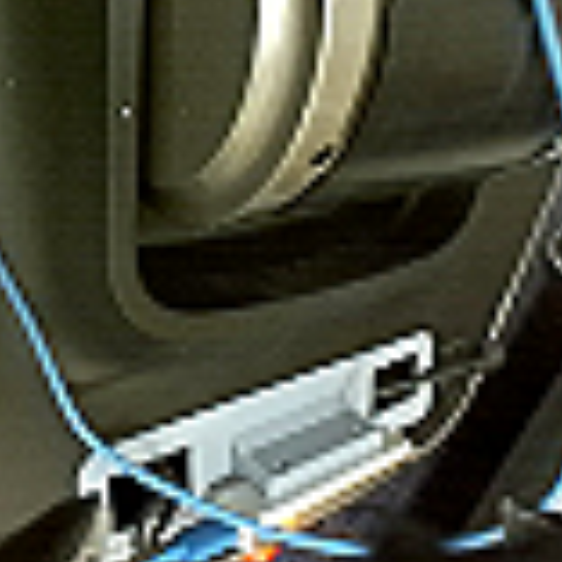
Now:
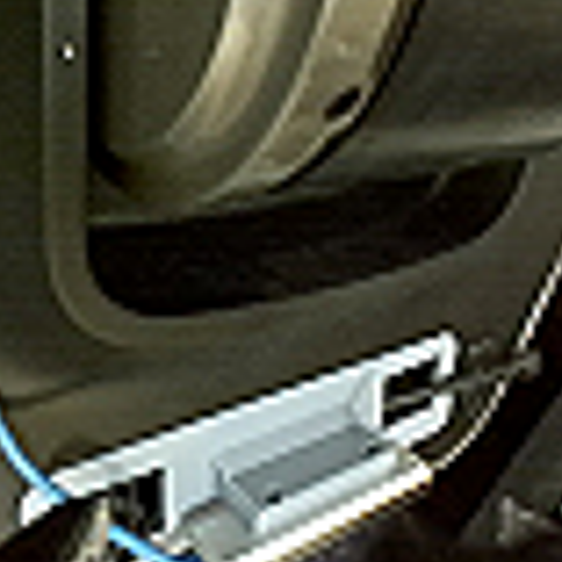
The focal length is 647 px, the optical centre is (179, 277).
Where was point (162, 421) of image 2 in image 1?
[189, 406]
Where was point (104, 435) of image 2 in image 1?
[145, 416]
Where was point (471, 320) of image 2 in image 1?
[446, 320]
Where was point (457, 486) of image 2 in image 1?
[451, 495]
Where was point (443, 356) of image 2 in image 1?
[422, 352]
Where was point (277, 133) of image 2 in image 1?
[283, 168]
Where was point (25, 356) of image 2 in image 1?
[84, 348]
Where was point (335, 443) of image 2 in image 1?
[330, 426]
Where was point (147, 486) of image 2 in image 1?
[176, 462]
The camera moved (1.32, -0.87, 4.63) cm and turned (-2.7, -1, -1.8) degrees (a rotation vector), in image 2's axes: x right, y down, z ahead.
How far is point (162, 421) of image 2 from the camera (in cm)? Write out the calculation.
Same point in image 1: (189, 406)
Lens distortion: small
With the camera's turn undone = (189, 406) rotated by (2.7, 1, 1.8) degrees = (197, 375)
Shift in y = 375 - 421 = -46 px
Pixels from centre = 375 - 277 = 98 px
Depth = (focal length * move down - pixels from centre * move ahead) / shift = (647 * (-0.87) - 98 * 4.63) / (-46) = (-562.89 - 453.74) / (-46) = -1016.63 / (-46) = 22.1 cm
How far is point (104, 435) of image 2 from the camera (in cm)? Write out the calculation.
Same point in image 1: (145, 416)
Lens distortion: small
With the camera's turn undone = (145, 416) rotated by (2.7, 1, 1.8) degrees = (153, 383)
Shift in y = 383 - 435 = -52 px
Pixels from centre = 383 - 277 = 106 px
Depth = (focal length * move down - pixels from centre * move ahead) / shift = (647 * (-0.87) - 106 * 4.63) / (-52) = (-562.89 - 490.78) / (-52) = -1053.67 / (-52) = 20.3 cm
